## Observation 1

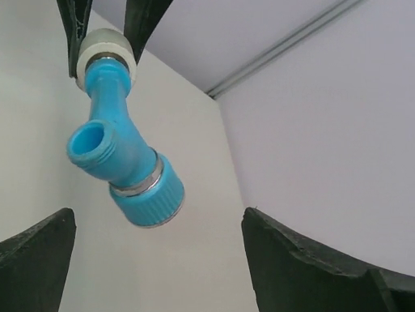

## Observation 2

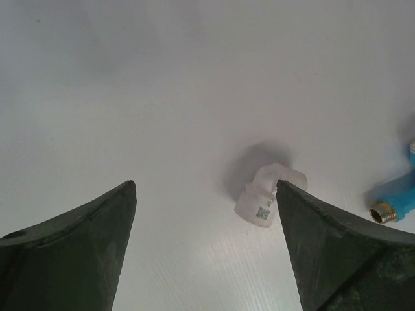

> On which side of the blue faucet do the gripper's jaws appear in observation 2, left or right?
left
